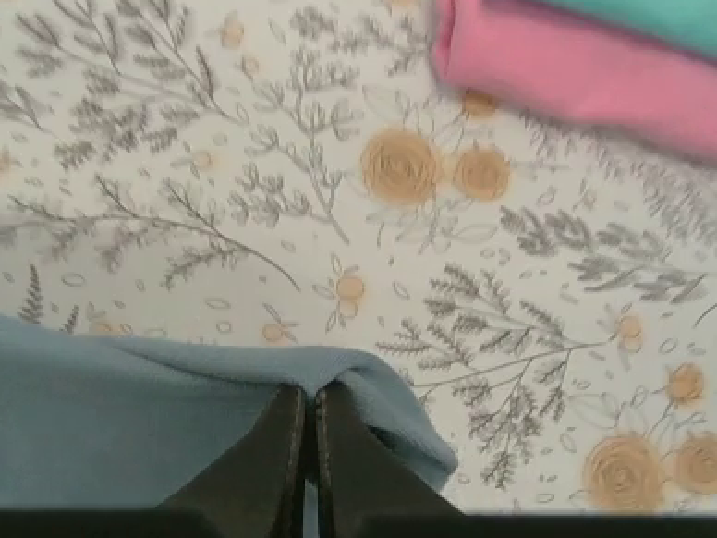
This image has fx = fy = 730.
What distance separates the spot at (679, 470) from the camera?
35.0 cm, roughly.
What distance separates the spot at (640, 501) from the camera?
34.4 cm, roughly.
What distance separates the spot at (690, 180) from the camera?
38.2 cm, roughly.
